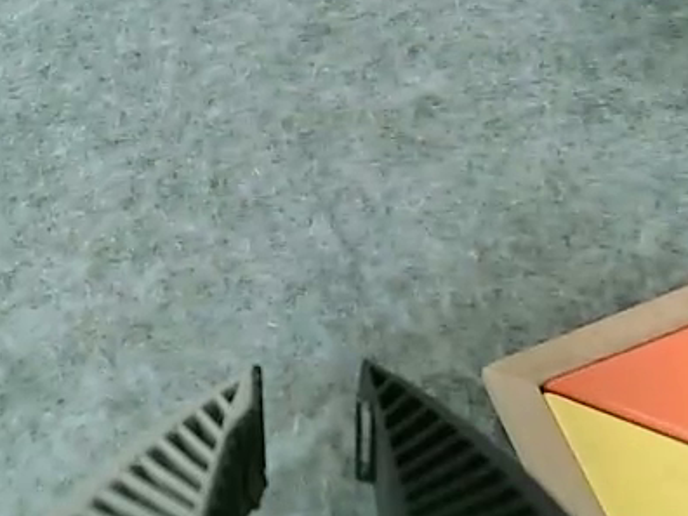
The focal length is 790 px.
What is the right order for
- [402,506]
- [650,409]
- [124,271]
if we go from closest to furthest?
[402,506], [650,409], [124,271]

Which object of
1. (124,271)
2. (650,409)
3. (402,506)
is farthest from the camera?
(124,271)

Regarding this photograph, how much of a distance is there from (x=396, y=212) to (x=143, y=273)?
67 mm

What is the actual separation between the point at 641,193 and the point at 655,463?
65 millimetres

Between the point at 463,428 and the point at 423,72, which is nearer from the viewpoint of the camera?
the point at 463,428

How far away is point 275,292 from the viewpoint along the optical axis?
197 millimetres

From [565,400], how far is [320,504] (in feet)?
0.191

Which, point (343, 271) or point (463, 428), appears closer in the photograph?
point (463, 428)

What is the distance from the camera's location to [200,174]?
0.696 feet

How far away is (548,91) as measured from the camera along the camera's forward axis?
20.3cm

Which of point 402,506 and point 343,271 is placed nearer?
point 402,506

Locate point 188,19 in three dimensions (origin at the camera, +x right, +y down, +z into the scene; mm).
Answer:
(-46, -71, 234)

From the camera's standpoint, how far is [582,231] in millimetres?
188

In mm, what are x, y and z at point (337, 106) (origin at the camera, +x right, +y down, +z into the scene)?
(-2, -41, 212)

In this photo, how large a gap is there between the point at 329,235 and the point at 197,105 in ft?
0.187

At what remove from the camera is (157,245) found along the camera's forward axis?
0.679 ft

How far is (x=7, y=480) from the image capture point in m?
0.185

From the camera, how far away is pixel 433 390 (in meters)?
0.178

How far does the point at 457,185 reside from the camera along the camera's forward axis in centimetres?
19.7

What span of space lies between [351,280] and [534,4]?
91mm

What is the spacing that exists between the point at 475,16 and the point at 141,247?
0.359 feet

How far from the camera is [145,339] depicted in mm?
196

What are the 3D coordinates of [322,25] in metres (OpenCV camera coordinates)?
(-0.006, -0.066, 0.224)
